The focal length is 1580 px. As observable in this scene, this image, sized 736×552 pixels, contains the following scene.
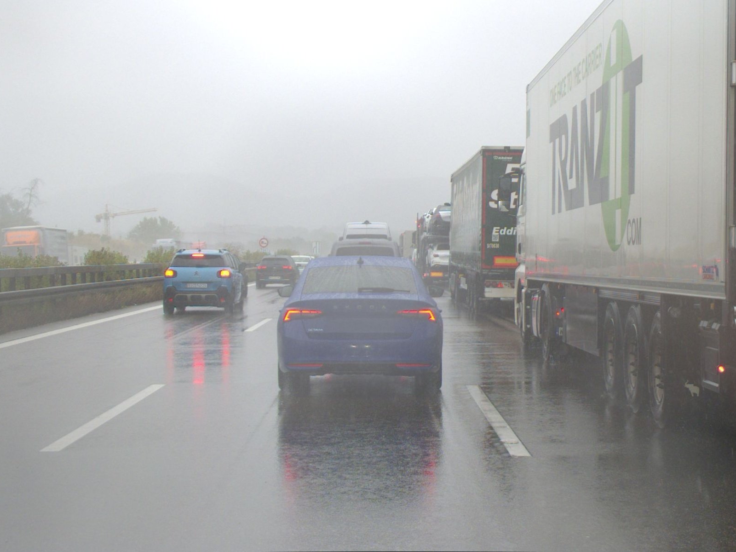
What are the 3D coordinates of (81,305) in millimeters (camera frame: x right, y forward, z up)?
(-6872, 37856, -702)

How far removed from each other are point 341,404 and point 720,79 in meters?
6.64

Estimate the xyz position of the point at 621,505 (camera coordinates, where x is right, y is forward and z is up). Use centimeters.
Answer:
(160, 994, -144)

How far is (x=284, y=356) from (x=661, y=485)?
248 inches

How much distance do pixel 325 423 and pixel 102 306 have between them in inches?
930

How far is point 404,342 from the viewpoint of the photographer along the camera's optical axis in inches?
621

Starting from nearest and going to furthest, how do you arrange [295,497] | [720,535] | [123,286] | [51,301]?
[720,535] < [295,497] < [51,301] < [123,286]

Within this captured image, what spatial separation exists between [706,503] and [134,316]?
2812cm

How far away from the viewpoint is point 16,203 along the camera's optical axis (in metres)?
21.7

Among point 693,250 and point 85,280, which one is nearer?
point 693,250

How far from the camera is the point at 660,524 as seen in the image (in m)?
10.0

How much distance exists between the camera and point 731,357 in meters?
10.0

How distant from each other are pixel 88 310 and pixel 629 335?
28.4 metres

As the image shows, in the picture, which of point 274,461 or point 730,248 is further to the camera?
point 274,461

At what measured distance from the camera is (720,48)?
392 inches

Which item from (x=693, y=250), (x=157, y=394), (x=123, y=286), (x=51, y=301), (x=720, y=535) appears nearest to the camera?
(x=720, y=535)

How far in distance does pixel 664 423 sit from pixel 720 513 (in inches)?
25.7

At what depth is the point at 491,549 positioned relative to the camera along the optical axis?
118ft

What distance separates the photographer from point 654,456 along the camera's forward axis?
9.98 m

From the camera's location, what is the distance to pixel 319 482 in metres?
15.8

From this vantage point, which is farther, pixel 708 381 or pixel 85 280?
pixel 85 280

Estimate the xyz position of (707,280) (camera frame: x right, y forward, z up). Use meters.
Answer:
(2.18, 10.11, -0.03)

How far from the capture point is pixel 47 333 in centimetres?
2849
